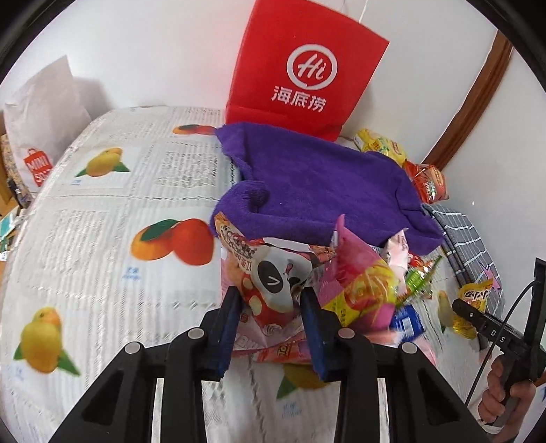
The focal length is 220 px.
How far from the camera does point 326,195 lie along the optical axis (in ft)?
0.993

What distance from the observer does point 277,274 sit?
0.100 meters

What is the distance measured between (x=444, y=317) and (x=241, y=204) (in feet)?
1.083

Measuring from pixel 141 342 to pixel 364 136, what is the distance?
22.33 inches

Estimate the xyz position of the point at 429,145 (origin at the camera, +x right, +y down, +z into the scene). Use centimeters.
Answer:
(54.3, -27.6, 56.8)

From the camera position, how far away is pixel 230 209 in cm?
19.3

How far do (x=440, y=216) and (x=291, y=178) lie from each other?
1.100 feet

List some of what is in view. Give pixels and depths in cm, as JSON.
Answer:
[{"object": "fruit-print cover", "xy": [99, 223], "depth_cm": 17.3}]

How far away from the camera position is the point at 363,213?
30.2 centimetres

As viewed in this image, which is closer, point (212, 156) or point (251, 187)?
point (251, 187)

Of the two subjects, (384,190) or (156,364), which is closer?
(156,364)

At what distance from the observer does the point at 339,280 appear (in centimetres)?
15.1

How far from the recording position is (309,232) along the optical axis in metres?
0.201

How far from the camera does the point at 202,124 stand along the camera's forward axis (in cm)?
35.6

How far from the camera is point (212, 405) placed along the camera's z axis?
0.108 m

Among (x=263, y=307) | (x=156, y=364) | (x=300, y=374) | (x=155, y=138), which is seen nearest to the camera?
(x=156, y=364)

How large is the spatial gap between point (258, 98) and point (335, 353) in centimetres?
36.2

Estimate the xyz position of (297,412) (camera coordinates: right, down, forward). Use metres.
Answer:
(0.021, 0.148, 0.117)
